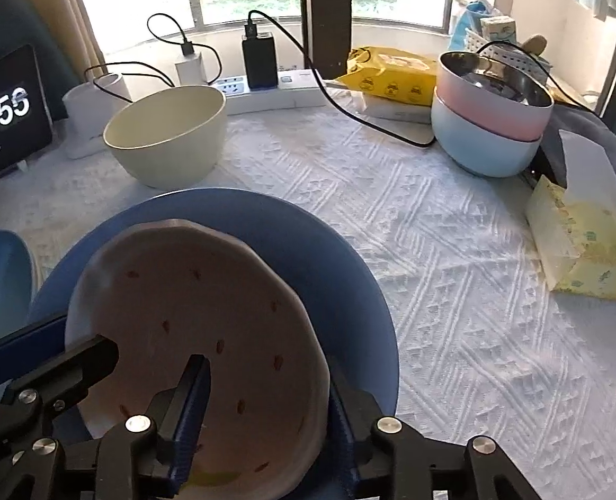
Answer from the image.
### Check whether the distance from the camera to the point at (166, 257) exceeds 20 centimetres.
Nope.

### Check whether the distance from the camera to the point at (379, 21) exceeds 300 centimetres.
Nope.

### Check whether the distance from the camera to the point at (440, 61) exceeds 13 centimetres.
Yep.

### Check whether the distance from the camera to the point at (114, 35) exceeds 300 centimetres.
Nope.

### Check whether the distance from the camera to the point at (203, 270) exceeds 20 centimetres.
Nope.

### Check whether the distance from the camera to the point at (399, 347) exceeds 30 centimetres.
Nope.

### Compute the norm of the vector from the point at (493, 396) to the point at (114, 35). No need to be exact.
Approximately 220 centimetres.

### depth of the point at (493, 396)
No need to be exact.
Approximately 17 centimetres.

